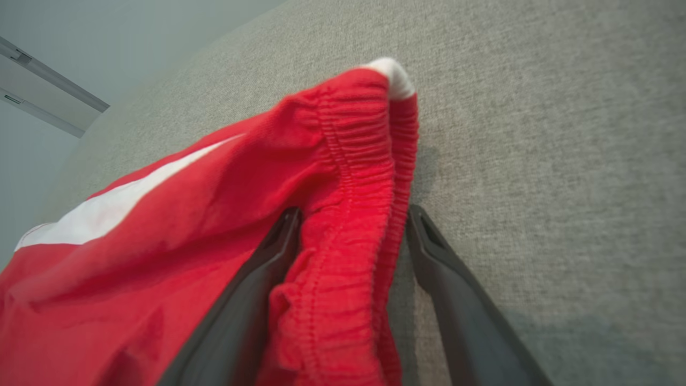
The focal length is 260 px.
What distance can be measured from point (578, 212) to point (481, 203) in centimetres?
2.6

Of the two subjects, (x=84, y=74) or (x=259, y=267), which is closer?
(x=259, y=267)

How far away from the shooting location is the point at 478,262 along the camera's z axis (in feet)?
0.265

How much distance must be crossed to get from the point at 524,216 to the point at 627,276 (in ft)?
0.092

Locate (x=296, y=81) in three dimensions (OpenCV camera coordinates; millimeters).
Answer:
(-28, -65, 156)

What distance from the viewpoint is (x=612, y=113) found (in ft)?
0.261

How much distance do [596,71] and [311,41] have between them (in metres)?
0.144

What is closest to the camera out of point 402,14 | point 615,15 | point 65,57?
point 615,15

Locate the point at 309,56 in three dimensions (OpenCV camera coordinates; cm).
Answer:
(-2.0, -8.2, 16.0)

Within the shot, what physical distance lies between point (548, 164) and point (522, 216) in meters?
0.019

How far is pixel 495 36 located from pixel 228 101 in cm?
16.7

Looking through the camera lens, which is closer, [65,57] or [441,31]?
[441,31]

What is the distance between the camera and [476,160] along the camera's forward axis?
9.3cm

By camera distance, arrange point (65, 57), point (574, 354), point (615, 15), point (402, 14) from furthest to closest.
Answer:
point (65, 57) → point (402, 14) → point (615, 15) → point (574, 354)

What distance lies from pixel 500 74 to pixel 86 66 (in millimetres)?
882

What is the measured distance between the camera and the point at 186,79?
24.8 centimetres

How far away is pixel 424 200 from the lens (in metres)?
0.095

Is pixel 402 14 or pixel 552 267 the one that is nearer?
pixel 552 267

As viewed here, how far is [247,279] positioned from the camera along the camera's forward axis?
7.3 cm

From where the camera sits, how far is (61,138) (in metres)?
0.566

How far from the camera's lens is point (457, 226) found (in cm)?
8.7

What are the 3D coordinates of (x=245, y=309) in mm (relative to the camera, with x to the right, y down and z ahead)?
(-25, 30, 66)

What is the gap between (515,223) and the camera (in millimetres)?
81
